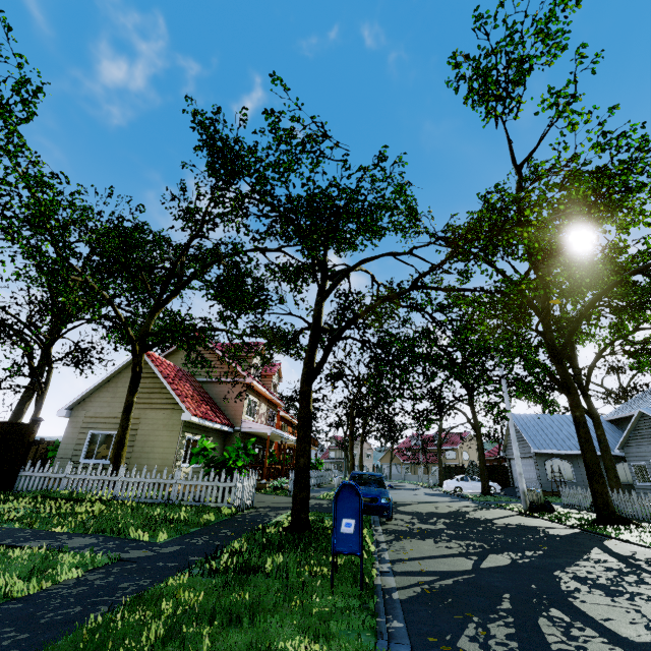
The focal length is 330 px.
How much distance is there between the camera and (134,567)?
485cm

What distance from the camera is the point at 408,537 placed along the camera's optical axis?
828 centimetres

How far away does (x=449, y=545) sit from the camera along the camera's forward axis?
754cm

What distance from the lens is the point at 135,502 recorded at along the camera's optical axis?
9.98 meters

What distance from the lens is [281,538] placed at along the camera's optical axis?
6.85 metres

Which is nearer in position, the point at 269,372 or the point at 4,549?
the point at 4,549

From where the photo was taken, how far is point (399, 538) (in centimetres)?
814

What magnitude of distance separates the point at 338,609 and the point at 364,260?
347 inches

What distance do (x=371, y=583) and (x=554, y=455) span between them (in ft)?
92.0

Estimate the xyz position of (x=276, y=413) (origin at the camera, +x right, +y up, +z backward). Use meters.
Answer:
(-4.19, -7.47, -27.64)

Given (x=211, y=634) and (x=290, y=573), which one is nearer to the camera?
(x=211, y=634)

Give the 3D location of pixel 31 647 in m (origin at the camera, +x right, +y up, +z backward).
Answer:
(-2.49, -2.72, -2.75)

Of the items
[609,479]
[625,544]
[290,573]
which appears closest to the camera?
[290,573]

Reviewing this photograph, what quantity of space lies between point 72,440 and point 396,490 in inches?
968

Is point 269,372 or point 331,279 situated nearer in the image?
point 331,279

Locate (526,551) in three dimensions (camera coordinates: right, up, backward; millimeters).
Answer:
(4472, -5038, -7246)

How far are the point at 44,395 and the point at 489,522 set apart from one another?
28.4 m

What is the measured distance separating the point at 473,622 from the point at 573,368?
2087 centimetres

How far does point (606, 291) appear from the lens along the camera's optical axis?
37.6 feet

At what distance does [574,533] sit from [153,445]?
1650 centimetres

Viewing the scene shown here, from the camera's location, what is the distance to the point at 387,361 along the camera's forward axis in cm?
996

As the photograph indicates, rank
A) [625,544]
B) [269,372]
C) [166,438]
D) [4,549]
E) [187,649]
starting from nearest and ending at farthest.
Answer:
1. [187,649]
2. [4,549]
3. [625,544]
4. [166,438]
5. [269,372]

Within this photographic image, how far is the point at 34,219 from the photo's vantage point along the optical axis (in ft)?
30.2
